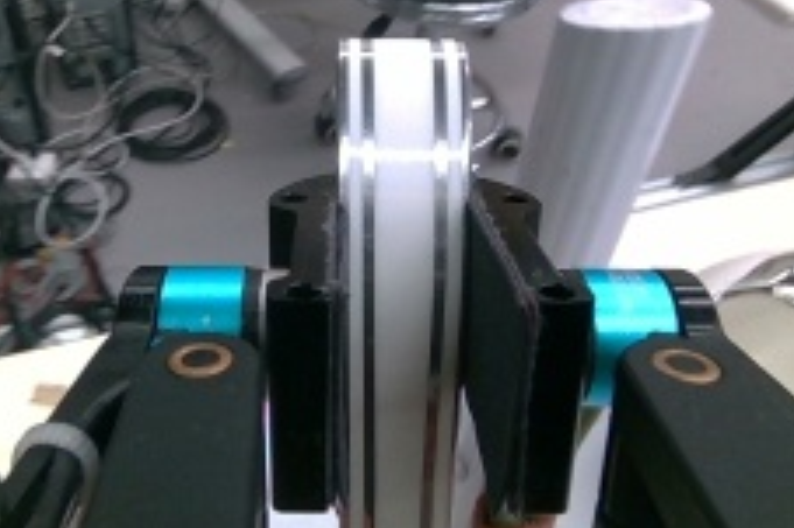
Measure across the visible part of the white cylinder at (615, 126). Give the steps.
True size ~ 1.9 cm
Edge pixels: (539, 97), (659, 144)
Size in pixels = sqrt((659 - 539)**2 + (144 - 97)**2) = 129 px
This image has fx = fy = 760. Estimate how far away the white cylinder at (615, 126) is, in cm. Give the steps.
Distance from the camera = focal length * true size / size in pixels = 760 * 1.9 / 129 = 11.2 cm
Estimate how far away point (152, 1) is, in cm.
187.9
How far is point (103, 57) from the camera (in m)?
1.598
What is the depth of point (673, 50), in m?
0.106
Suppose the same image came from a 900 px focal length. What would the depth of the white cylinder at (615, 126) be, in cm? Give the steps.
Distance from the camera = focal length * true size / size in pixels = 900 * 1.9 / 129 = 13.3 cm
